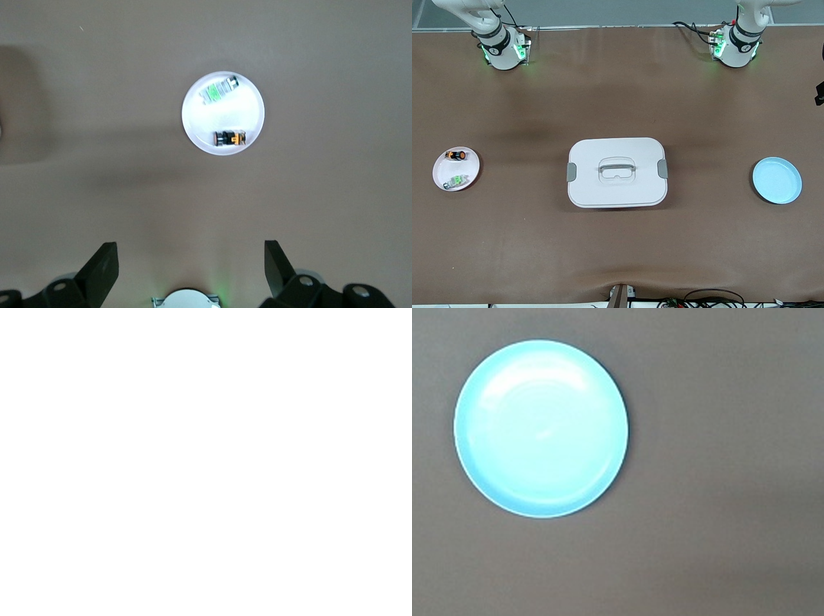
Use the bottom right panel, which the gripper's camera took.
[request] Does the light blue plate at (541, 428) surpass 80 millimetres in width? Write 1 for yes and 0 for no.
[reply] 1
[request] What depth would a depth sensor at the camera report for the light blue plate at (541, 428) in millimetres?
[reply] The light blue plate at (541, 428) sits about 599 millimetres away.
